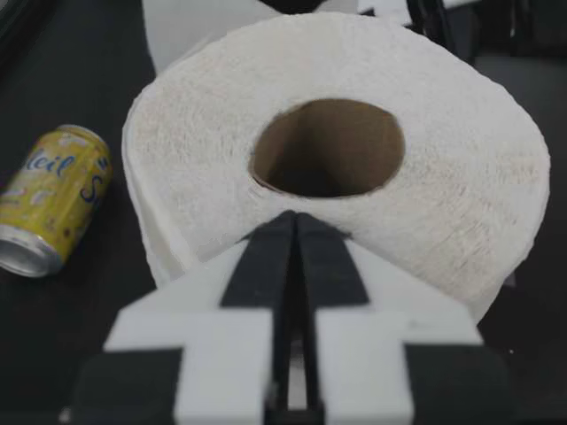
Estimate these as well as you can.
- lens-to-spot at pixel x=25, y=235 distance: 14.9 in
- distant one of the spot at pixel x=112, y=230, the spot at pixel x=109, y=76: the spot at pixel x=109, y=76
- nearer of the spot at pixel x=129, y=56 and the spot at pixel x=33, y=358: the spot at pixel x=33, y=358
- lens-to-spot at pixel x=96, y=328 distance: 15.9 in
- the spot at pixel x=33, y=358 ↔ the spot at pixel x=60, y=377 distance: 1.0 in
- estimated depth of the spot at pixel x=60, y=377: 15.1 in
- the spot at pixel x=129, y=56–the spot at pixel x=109, y=76 distance: 1.3 in
